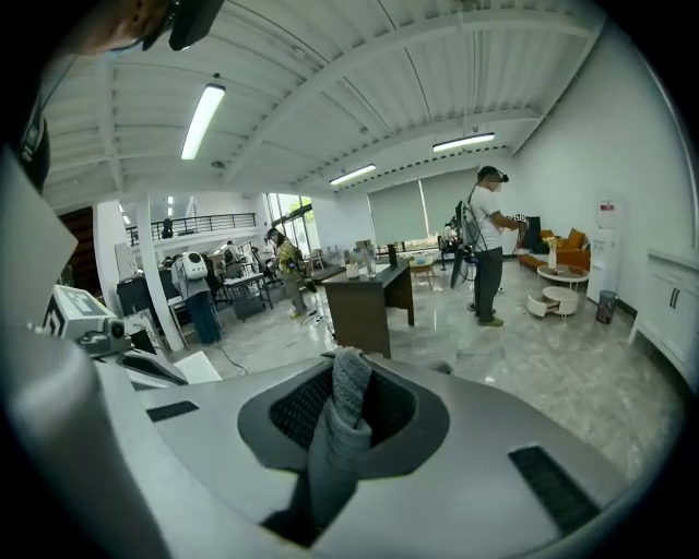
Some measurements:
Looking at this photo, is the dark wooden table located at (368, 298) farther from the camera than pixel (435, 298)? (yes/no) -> No.
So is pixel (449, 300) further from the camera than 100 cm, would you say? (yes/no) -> Yes.
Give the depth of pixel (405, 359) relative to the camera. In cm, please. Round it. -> 125 cm.
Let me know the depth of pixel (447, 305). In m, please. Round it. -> 1.99 m.
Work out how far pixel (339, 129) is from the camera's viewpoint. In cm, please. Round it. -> 219 cm.
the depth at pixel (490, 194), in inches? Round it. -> 44 in.
